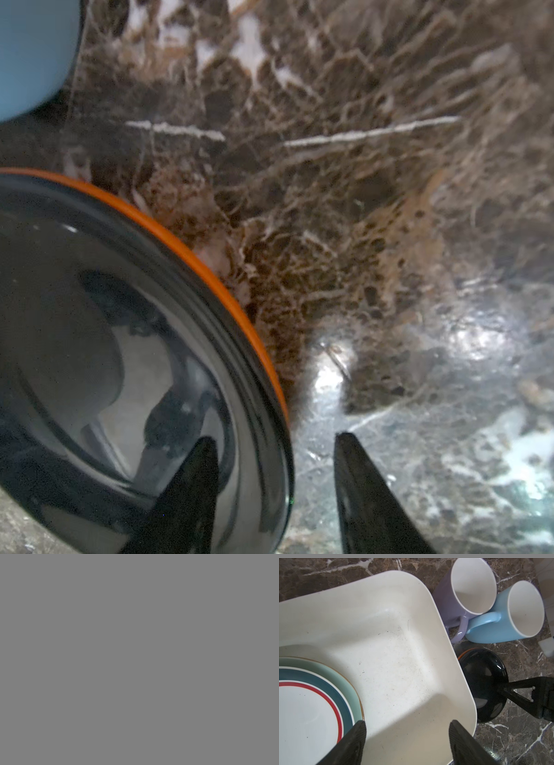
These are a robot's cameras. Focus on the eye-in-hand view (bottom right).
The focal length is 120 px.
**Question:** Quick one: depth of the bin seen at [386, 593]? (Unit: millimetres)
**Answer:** 191

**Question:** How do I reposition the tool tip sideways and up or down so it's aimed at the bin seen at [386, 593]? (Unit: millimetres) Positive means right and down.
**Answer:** -31, -95

